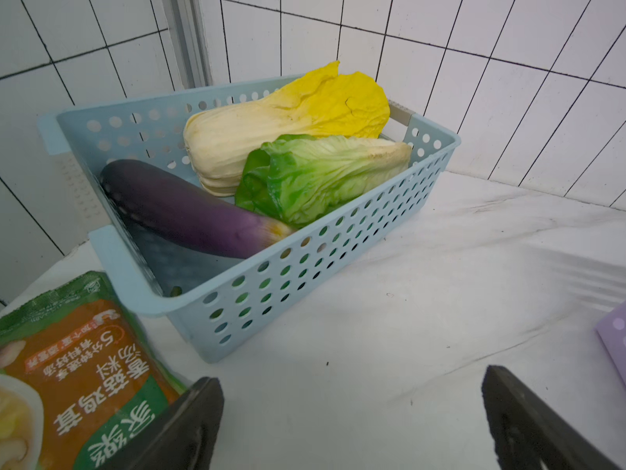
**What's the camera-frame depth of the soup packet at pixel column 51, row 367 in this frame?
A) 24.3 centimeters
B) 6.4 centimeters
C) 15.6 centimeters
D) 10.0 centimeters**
C

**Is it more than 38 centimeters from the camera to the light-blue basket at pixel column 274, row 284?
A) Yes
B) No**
B

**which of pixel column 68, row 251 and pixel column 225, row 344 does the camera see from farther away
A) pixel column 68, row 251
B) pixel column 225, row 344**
A

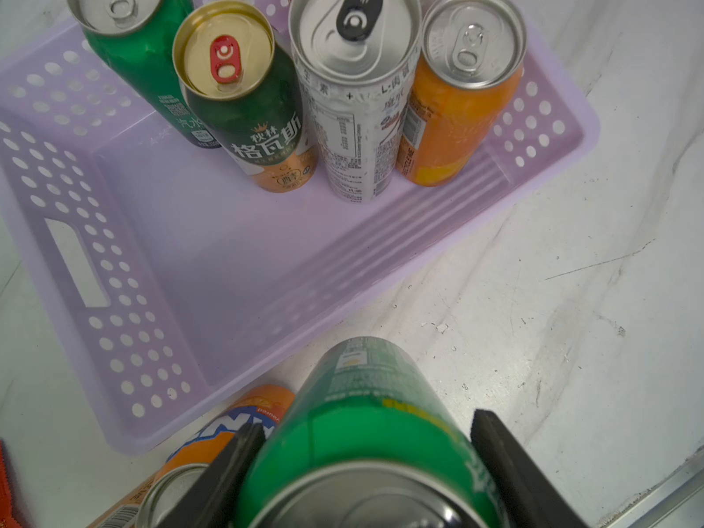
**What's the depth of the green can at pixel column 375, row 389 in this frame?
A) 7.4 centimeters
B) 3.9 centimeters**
A

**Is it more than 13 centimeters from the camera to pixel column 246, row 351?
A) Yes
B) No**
A

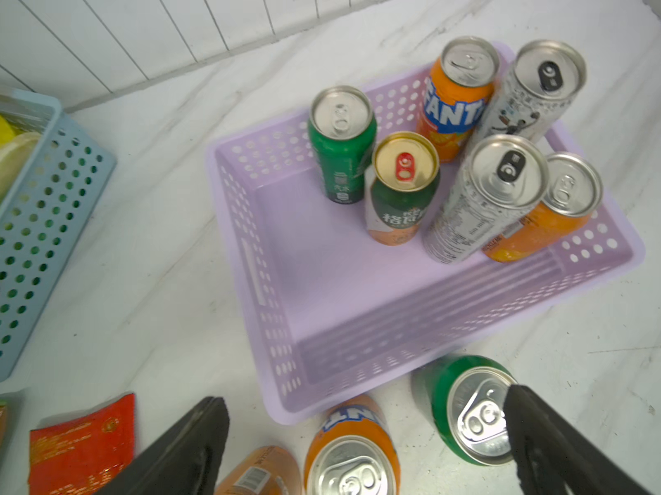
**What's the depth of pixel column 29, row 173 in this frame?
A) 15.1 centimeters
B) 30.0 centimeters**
B

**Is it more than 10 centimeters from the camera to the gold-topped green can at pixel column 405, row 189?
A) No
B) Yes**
B

